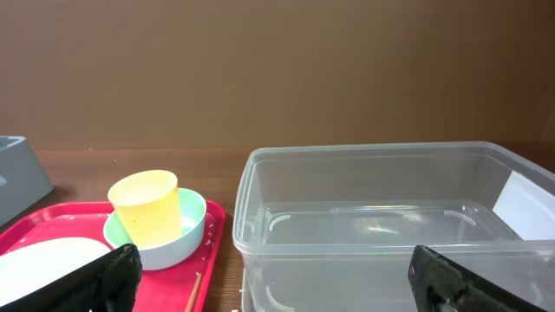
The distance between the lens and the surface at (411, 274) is 9.4 cm.
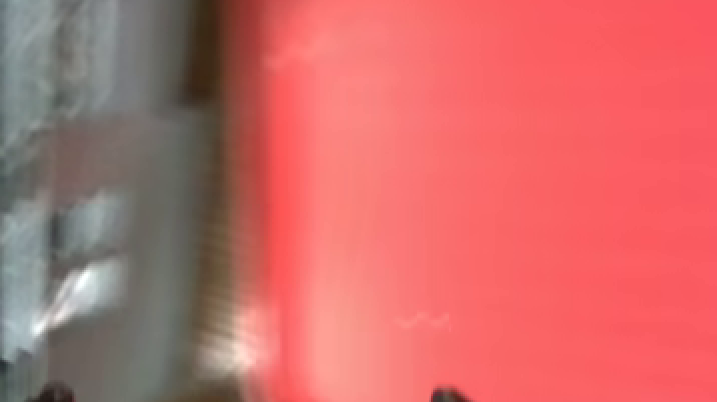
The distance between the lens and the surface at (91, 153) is 24.9 cm.
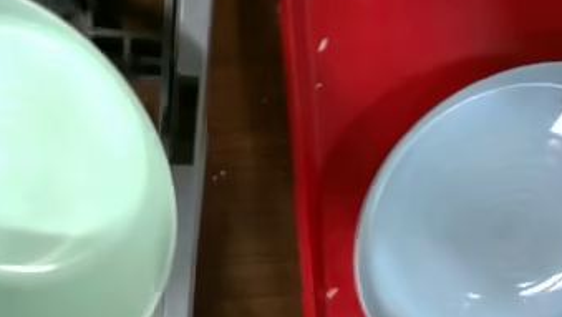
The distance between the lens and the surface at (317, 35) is 27.0 cm.
